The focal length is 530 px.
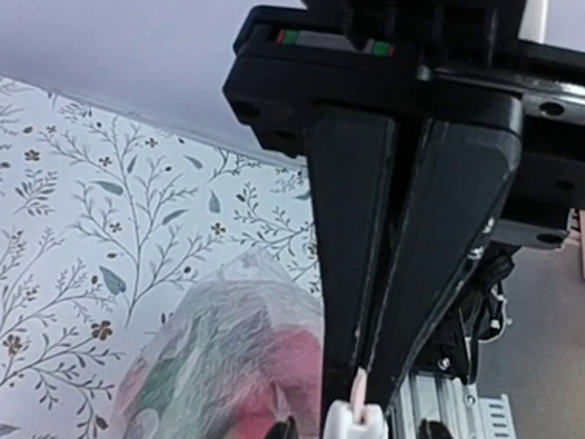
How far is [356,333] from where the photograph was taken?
0.108 metres

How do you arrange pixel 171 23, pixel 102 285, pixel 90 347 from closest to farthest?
1. pixel 90 347
2. pixel 102 285
3. pixel 171 23

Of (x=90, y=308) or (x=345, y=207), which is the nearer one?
(x=345, y=207)

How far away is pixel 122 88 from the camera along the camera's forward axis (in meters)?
0.623

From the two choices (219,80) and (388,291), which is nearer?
(388,291)

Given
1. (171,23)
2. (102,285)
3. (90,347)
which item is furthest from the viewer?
(171,23)

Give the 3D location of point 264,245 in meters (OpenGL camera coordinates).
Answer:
(-0.029, -0.026, -0.532)

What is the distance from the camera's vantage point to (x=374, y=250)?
107mm

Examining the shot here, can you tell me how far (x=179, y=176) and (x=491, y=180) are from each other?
0.482m

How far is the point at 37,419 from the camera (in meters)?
0.343

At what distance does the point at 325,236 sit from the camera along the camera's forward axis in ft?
0.363

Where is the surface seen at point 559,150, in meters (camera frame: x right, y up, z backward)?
(0.067, 0.017, -0.119)

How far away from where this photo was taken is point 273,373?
0.935 ft

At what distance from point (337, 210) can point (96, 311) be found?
0.366m

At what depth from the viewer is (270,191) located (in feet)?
1.928

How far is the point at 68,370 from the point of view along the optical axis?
378mm

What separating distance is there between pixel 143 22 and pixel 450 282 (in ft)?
1.811

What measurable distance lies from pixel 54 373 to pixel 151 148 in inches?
10.99

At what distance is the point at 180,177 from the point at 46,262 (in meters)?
0.178

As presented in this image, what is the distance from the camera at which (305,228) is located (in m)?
0.567

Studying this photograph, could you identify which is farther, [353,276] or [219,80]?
[219,80]

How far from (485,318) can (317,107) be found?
20.14 inches

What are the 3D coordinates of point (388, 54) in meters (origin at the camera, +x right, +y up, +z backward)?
(0.022, 0.038, -0.115)
